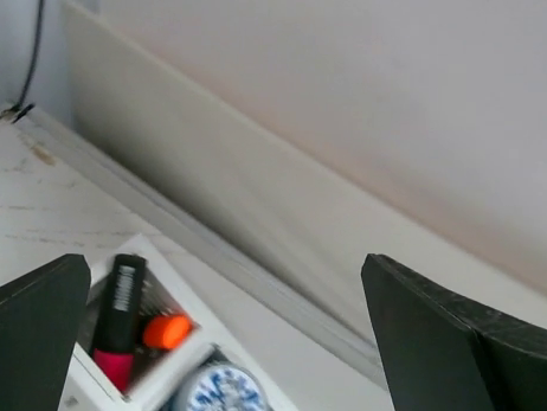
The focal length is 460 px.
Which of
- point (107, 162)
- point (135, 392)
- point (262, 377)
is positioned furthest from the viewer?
point (107, 162)

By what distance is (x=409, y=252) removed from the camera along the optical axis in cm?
44.2

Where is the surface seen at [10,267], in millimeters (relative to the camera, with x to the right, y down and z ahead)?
(-245, 57, 413)

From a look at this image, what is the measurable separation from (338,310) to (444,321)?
0.49 metres

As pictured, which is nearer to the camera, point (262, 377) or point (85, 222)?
point (262, 377)

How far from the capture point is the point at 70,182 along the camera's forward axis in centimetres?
47.8

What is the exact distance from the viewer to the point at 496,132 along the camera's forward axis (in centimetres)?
34.1

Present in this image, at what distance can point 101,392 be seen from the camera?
0.955 ft

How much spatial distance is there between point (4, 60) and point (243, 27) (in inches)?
15.48

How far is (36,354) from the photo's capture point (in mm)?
110

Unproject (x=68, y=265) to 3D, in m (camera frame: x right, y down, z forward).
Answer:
(-0.061, 0.018, 0.132)

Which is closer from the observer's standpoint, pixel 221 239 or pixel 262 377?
pixel 262 377

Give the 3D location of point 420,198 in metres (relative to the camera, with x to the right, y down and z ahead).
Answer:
(0.126, -0.006, 0.408)

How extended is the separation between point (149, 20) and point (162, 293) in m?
0.24

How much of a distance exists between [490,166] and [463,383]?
0.31 meters

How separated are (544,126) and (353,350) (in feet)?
1.16

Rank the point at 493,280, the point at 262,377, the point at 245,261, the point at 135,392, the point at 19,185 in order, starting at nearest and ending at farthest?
1. the point at 135,392
2. the point at 262,377
3. the point at 493,280
4. the point at 19,185
5. the point at 245,261

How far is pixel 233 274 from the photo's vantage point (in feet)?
1.77

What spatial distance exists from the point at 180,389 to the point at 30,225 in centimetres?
23.8

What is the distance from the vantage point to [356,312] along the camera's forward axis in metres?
0.55

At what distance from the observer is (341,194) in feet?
1.42

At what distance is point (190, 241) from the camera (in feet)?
1.74

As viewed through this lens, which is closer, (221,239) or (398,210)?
(398,210)
